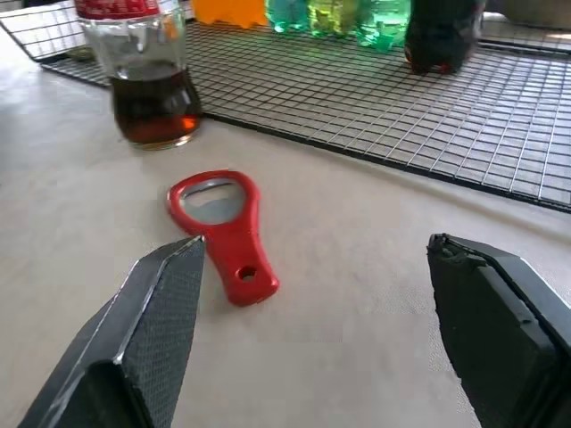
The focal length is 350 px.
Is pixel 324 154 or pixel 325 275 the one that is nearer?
pixel 325 275

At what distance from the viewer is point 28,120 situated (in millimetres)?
280

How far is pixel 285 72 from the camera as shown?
325mm

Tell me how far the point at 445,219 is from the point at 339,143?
85mm

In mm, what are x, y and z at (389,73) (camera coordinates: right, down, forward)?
(100, -126, 316)

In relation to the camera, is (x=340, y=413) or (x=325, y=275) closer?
(x=340, y=413)

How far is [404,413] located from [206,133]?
0.675 ft

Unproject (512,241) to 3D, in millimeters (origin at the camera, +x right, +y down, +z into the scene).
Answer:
(102, 12, 151)

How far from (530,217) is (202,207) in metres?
0.16

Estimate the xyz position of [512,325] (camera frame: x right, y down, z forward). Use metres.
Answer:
(0.043, 0.021, 0.063)

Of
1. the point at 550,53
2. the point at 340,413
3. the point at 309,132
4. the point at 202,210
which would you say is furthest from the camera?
the point at 550,53

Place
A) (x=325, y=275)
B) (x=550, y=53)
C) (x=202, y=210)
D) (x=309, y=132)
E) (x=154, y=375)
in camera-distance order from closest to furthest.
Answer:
(x=154, y=375) → (x=325, y=275) → (x=202, y=210) → (x=309, y=132) → (x=550, y=53)

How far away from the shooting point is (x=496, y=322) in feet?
0.22

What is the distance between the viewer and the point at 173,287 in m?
0.08

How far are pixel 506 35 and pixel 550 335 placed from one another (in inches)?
16.80

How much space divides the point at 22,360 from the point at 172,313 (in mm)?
85

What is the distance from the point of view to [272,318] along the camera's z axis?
5.14 inches

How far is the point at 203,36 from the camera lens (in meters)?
0.43

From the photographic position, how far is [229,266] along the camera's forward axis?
0.15 metres

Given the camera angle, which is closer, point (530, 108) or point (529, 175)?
point (529, 175)

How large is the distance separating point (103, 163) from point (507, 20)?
0.45 m

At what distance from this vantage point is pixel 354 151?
0.693 feet

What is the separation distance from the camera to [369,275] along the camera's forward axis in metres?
0.14
